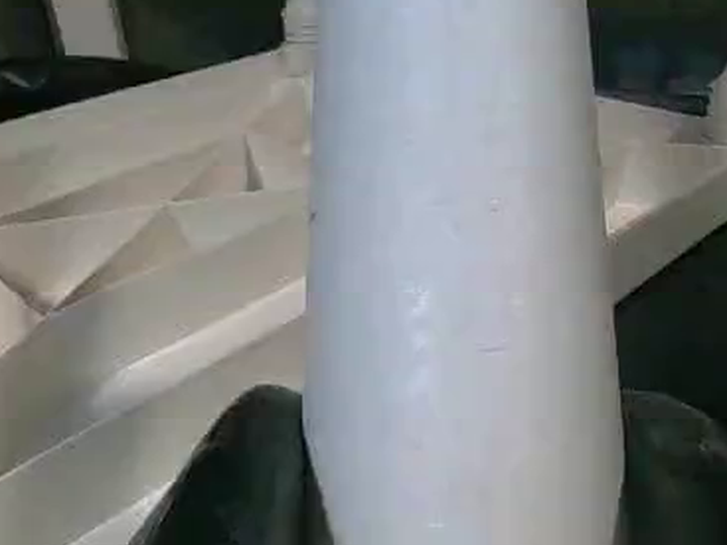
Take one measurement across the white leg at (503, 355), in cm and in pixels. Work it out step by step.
Physical size ≈ 3.6 cm
Edge pixels: (311, 355), (613, 355)
Size in pixels = 613 − 311 = 302 px
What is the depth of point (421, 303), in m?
0.089
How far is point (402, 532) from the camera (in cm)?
8.4
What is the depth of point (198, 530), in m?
0.076
